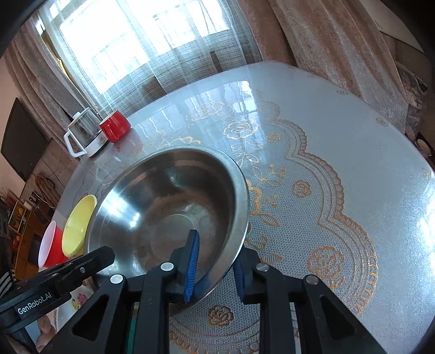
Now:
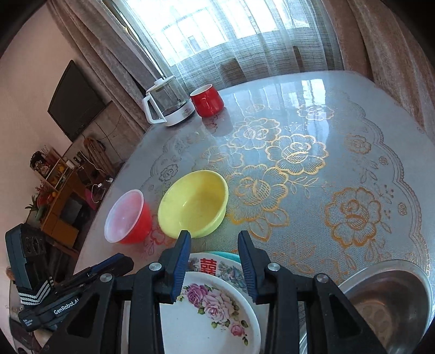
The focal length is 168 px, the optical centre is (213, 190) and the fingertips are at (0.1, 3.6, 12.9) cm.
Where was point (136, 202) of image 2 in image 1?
[52, 231]
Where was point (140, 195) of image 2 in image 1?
[54, 225]
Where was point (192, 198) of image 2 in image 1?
[88, 223]
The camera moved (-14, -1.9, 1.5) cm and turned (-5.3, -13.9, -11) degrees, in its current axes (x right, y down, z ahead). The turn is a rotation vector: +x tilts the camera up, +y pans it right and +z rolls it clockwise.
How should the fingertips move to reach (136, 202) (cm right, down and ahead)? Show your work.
Match in image 1: (52, 231)
Lens distortion: too large to triangulate
Depth ≈ 31.4 cm
Right of the camera ≈ -15.6 cm
Down from the camera ≈ 2.4 cm
From the fingertips = (right, down, depth) − fingertips = (-15.6, 2.4, 31.4) − (0.1, 3.6, 12.9) = (-15.7, -1.2, 18.5) cm
Between the fingers? no
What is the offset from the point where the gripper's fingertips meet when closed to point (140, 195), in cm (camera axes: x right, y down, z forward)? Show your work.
Match in image 1: (54, 225)
Lens distortion: too large to triangulate
Depth ≈ 29.1 cm
Right of the camera ≈ -13.6 cm
Down from the camera ≈ 0.9 cm
From the fingertips = (right, down, depth) − fingertips = (-13.6, 0.9, 29.1) − (0.1, 3.6, 12.9) = (-13.7, -2.7, 16.2) cm
Between the fingers? no
